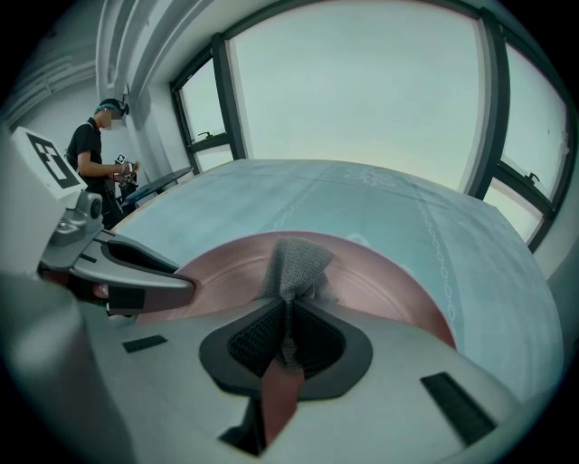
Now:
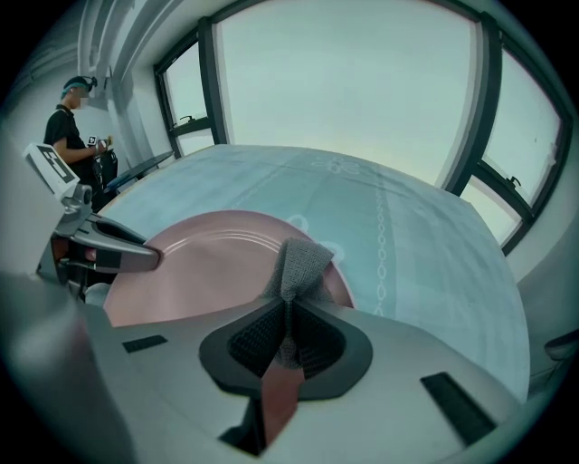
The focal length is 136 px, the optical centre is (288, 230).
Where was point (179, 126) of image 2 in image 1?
[197, 142]
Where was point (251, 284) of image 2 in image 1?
hidden
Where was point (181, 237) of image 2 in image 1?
[222, 265]
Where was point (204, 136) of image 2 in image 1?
[223, 152]
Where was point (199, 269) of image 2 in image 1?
hidden
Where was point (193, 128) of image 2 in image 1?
[211, 144]
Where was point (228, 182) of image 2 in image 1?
[262, 197]
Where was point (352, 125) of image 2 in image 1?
[373, 135]
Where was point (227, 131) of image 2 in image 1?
[245, 146]
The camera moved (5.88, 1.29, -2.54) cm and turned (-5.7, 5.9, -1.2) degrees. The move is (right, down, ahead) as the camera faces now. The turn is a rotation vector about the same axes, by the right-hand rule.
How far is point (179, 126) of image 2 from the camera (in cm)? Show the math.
Match in image 1: (197, 142)
Lens distortion: too large to triangulate
Depth by eye: about 105.4 cm
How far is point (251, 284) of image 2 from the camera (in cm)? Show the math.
Match in image 1: hidden, so can't triangulate
Depth by eye: about 13.8 cm
